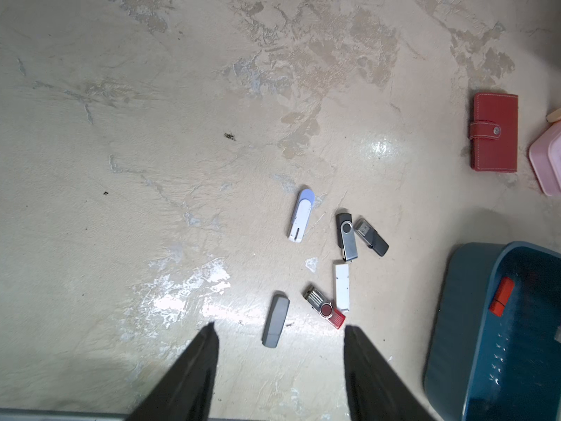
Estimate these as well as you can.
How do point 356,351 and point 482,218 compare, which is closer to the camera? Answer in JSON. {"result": "point 356,351"}
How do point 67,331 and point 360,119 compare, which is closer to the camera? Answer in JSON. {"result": "point 67,331"}
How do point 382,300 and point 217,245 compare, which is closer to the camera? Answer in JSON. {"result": "point 217,245"}
